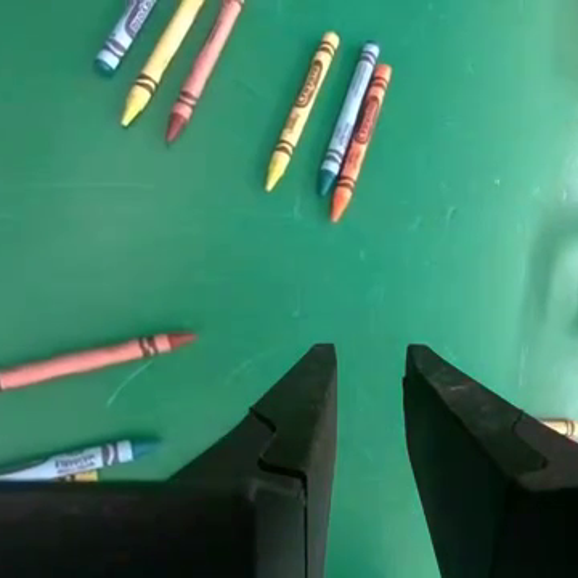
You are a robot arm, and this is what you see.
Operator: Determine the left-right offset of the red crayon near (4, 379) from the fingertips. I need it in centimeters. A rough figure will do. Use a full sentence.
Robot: To be in line with the red crayon near (4, 379), the fingertips should slide 14 centimeters to the left.
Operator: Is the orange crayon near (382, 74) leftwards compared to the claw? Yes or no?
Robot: No.
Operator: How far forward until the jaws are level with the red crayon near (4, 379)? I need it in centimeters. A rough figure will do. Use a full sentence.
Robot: Depth-wise, along the approach, the red crayon near (4, 379) lies in front of the fingers by 8 centimeters.
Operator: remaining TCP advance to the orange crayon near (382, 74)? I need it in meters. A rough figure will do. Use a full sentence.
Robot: Looking down the gripper's axis, the fingertips are behind the orange crayon near (382, 74) by 0.20 meters.
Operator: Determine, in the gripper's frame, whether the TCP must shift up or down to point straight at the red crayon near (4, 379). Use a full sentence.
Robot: For pointing at the red crayon near (4, 379), the required vertical shift in the gripper frame is down.
